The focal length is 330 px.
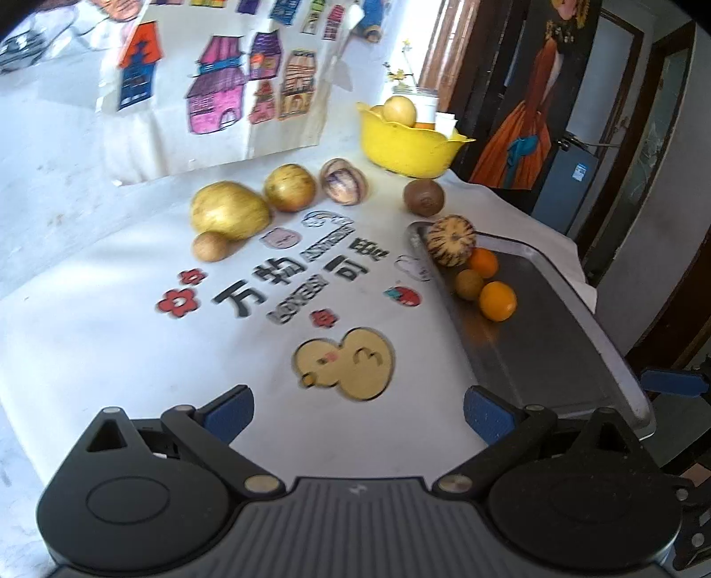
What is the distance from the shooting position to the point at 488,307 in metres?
0.264

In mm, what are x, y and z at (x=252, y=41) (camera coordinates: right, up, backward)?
(-114, 287, -253)

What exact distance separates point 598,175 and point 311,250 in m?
2.433

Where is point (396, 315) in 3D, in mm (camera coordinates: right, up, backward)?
(29, -5, -252)

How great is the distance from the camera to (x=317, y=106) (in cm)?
43.1

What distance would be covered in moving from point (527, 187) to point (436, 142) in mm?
1005

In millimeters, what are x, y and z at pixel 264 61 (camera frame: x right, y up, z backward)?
(-106, 278, -282)

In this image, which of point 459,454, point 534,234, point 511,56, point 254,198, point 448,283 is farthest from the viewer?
point 511,56

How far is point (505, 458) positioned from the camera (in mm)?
68

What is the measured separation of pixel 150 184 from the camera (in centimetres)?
26.0

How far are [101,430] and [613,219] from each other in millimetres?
2560

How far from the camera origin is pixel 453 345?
24.1 cm

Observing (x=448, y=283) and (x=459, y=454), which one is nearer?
(x=459, y=454)

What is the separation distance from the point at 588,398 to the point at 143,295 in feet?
1.179

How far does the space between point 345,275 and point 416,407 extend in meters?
0.131

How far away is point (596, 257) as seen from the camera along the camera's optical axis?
1.908 meters

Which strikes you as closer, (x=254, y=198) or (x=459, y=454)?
(x=459, y=454)

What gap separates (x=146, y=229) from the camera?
0.840 ft

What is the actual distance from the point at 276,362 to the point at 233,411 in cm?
8.1

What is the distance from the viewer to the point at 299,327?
218 millimetres

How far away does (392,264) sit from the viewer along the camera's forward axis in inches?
12.09

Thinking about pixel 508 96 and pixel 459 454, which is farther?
pixel 508 96

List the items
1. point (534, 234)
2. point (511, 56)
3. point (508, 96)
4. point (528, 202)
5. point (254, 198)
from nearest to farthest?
point (254, 198)
point (534, 234)
point (511, 56)
point (508, 96)
point (528, 202)
